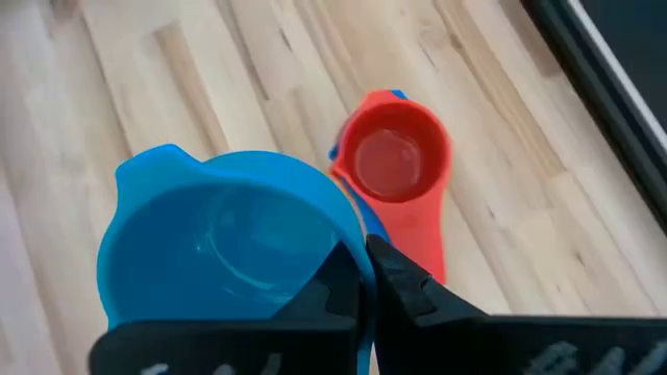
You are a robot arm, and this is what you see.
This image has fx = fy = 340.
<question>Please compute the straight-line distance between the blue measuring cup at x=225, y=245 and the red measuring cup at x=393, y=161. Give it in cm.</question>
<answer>17.7cm</answer>
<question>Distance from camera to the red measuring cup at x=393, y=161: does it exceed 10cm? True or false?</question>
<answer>True</answer>
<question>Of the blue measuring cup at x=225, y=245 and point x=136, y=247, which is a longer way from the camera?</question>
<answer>The blue measuring cup at x=225, y=245</answer>
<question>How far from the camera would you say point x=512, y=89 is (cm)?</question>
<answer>28.9cm</answer>
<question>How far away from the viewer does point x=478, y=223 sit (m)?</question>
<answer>0.281m</answer>
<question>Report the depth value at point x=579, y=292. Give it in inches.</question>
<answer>10.4in</answer>
